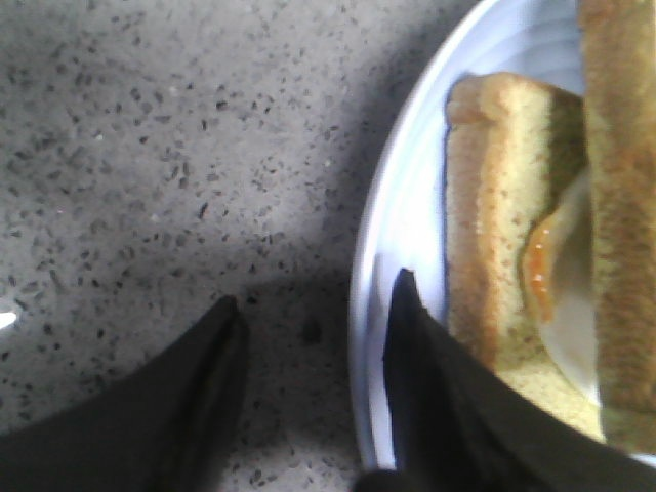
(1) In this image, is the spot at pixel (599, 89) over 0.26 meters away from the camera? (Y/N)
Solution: N
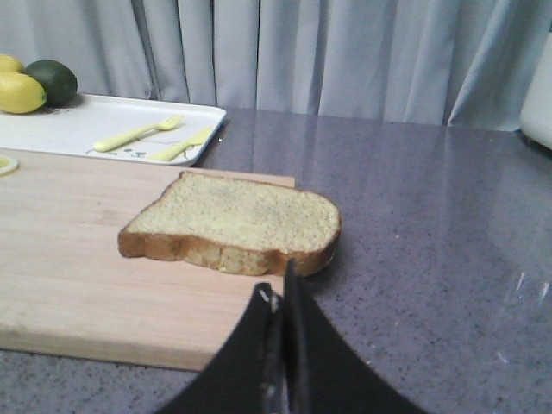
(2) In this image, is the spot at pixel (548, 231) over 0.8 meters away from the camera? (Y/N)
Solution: N
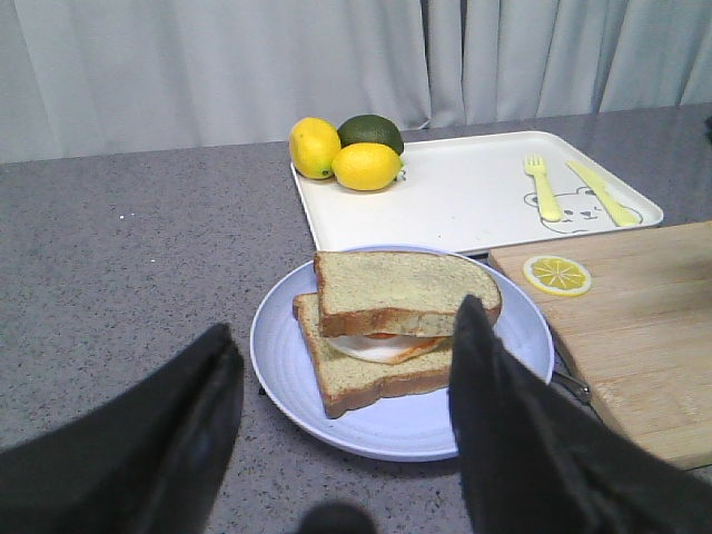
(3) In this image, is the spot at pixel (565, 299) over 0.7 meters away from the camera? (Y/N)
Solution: N
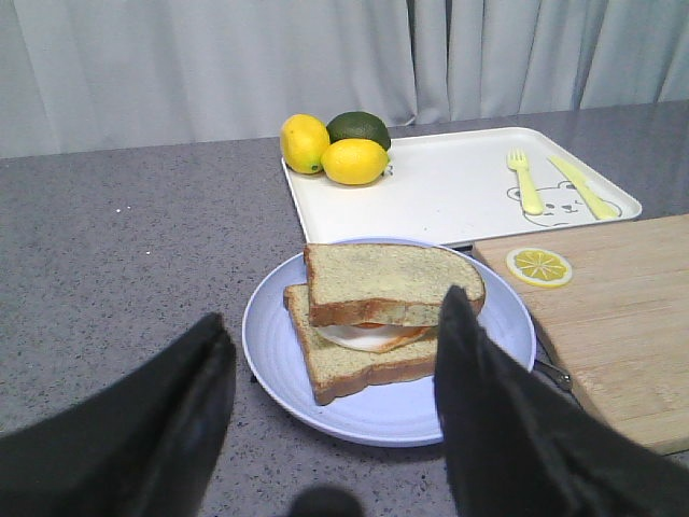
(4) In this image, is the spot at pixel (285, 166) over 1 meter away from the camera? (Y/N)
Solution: N
